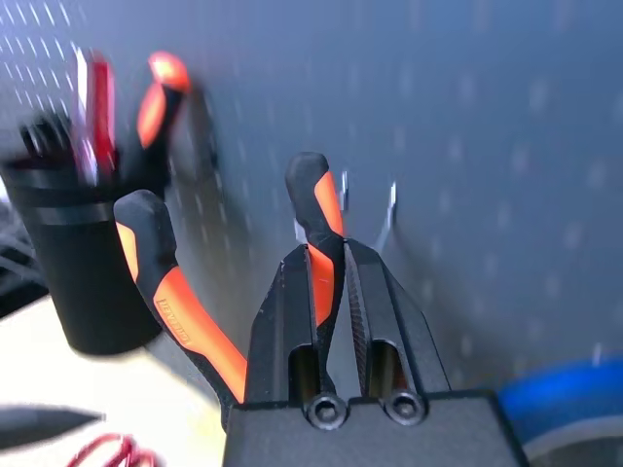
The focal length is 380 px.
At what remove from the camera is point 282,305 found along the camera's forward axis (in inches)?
3.82

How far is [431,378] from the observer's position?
2.97 inches

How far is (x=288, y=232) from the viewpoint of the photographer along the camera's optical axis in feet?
0.779

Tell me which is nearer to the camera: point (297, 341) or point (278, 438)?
point (278, 438)

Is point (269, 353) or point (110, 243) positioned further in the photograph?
point (110, 243)

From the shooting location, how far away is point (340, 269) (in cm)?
12.8

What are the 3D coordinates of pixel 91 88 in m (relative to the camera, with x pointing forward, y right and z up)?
(0.218, -0.124, 0.084)

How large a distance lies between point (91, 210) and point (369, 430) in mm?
210

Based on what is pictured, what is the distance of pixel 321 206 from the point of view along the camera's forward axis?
125mm

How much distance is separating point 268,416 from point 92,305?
8.23 inches

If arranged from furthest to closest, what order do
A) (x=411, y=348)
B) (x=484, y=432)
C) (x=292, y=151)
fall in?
(x=292, y=151)
(x=411, y=348)
(x=484, y=432)

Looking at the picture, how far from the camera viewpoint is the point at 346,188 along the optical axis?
0.665 feet

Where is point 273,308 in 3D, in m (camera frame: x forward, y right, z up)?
(0.096, -0.008, -0.019)

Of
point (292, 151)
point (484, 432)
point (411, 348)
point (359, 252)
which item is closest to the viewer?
point (484, 432)

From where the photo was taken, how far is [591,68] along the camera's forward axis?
12.8cm

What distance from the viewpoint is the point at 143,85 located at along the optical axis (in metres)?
0.257

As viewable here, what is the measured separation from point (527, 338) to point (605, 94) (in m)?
0.112

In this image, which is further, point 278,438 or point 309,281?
point 309,281

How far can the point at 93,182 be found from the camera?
0.216 meters

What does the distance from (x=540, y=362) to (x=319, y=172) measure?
0.149 meters

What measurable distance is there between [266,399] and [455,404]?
3.4 centimetres

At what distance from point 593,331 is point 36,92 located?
0.451 metres

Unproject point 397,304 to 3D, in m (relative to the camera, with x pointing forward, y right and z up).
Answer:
(0.095, 0.023, -0.018)
